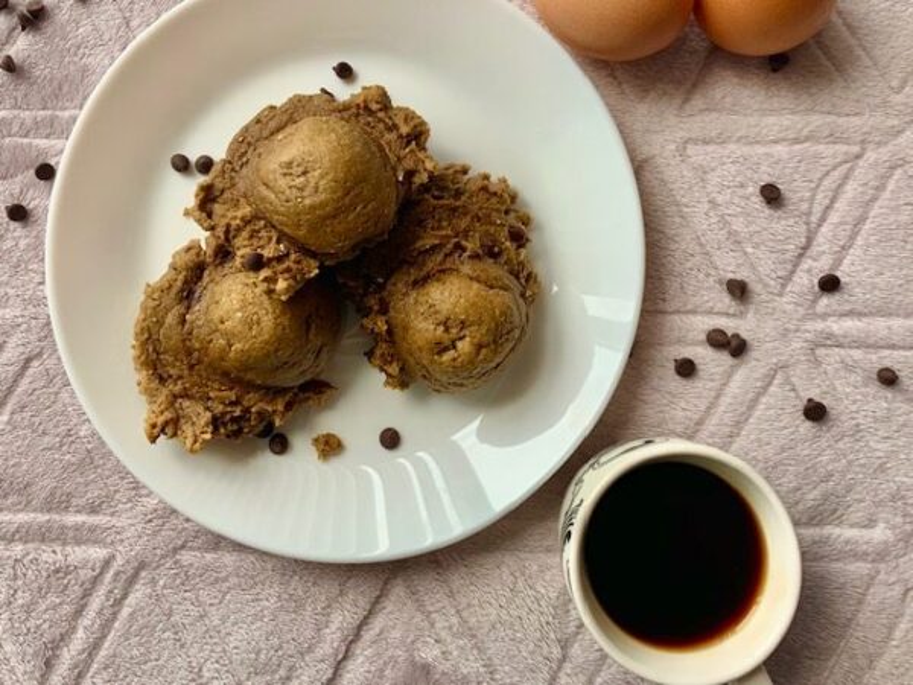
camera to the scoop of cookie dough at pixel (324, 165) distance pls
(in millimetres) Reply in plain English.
Estimated at 471 millimeters.
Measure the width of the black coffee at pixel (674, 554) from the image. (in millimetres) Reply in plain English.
I'd put it at 64 millimeters.
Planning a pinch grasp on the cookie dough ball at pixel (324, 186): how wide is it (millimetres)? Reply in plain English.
Roughly 50 millimeters.
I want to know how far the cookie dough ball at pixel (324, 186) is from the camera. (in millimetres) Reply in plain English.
471 millimeters from the camera.
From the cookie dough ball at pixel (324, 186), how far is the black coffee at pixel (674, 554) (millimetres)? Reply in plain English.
About 175 millimeters.
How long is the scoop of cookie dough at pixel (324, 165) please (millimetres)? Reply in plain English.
Around 82 millimeters long.
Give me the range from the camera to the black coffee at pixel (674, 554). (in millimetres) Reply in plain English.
The camera is 511 millimeters from the black coffee at pixel (674, 554).
